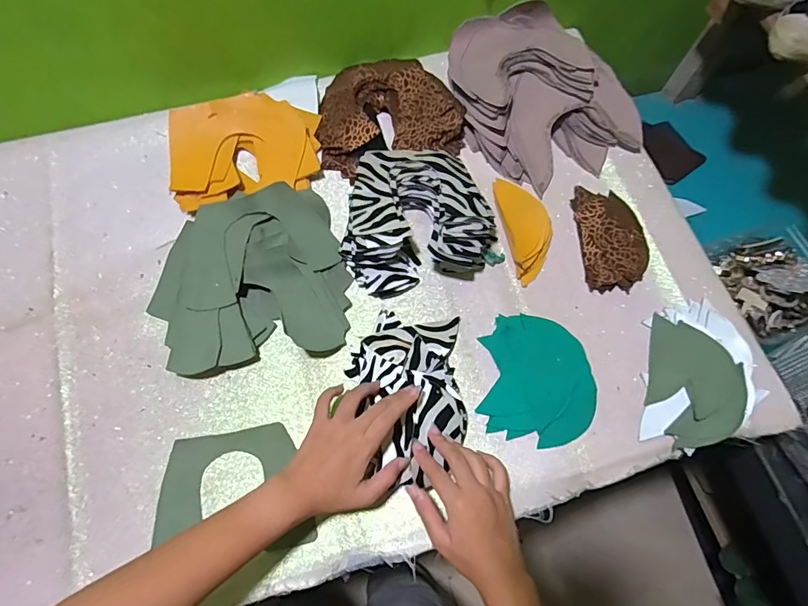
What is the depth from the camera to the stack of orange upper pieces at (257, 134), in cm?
59.4
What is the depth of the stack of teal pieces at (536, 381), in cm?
50.2
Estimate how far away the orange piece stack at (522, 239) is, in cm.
56.8
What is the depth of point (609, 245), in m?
0.56
